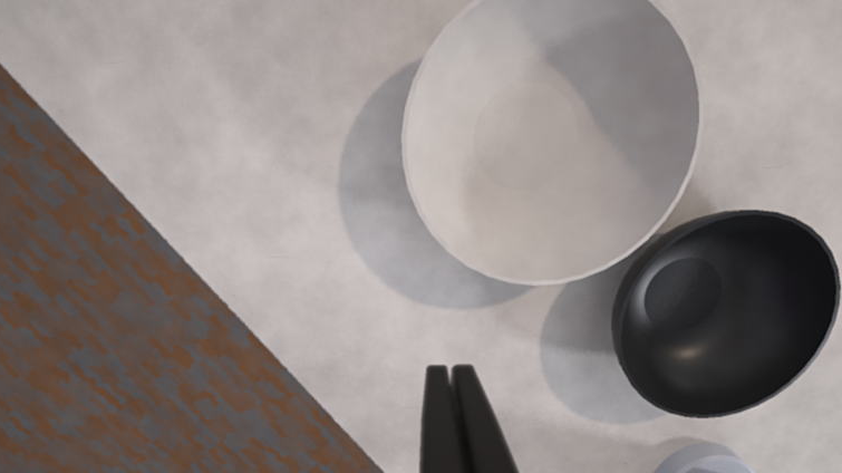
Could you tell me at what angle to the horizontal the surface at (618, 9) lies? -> About 64°.
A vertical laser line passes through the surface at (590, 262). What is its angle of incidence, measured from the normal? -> About 73°.
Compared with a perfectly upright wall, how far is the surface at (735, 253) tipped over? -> About 54°.
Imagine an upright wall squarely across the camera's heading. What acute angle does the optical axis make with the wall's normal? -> About 75°.
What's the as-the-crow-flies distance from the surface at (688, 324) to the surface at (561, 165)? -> About 17.7 cm.
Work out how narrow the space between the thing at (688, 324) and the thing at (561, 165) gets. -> About 1.4 cm.
